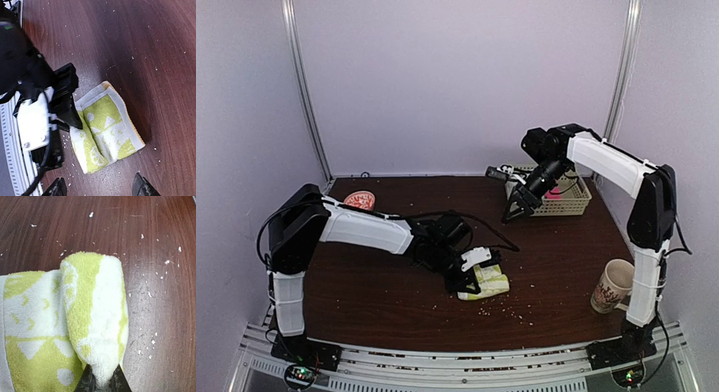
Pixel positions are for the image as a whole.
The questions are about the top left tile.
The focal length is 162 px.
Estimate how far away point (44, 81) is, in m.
0.20
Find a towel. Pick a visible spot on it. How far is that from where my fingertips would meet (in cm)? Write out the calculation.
Where the fingertips would meet: pixel (99, 185), depth ≈ 9.2 cm
Towel: pixel (106, 129), depth ≈ 26.3 cm
Ahead = object depth - fingertip depth = 26.3 - 9.2 = 17.1 cm
Right of the fingertips ≈ 1.4 cm
Down from the fingertips ≈ -0.6 cm
Distance = sqrt(ahead^2 + right^2 + down^2) = sqrt(17.1^2 + 1.4^2 + (-0.6)^2) = 17.2 cm
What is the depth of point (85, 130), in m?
0.27
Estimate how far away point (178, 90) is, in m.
0.23
